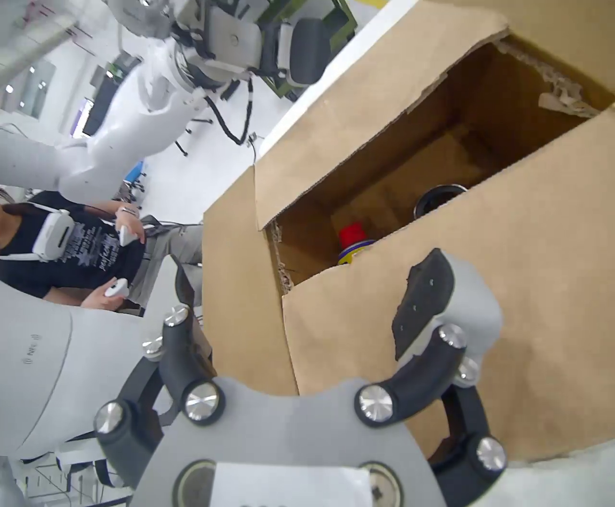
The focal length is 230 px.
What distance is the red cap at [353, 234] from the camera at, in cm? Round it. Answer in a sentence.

The red cap at [353, 234] lies at roughly 29 centimetres from the camera.

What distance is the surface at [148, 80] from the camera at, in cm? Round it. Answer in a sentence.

The surface at [148, 80] lies at roughly 29 centimetres from the camera.

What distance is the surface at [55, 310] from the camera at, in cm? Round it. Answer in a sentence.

The surface at [55, 310] lies at roughly 32 centimetres from the camera.

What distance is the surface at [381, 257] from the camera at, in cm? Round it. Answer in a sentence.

The surface at [381, 257] lies at roughly 15 centimetres from the camera.

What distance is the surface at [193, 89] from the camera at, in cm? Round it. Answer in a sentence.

The surface at [193, 89] lies at roughly 27 centimetres from the camera.

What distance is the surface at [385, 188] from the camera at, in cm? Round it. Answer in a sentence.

The surface at [385, 188] lies at roughly 33 centimetres from the camera.

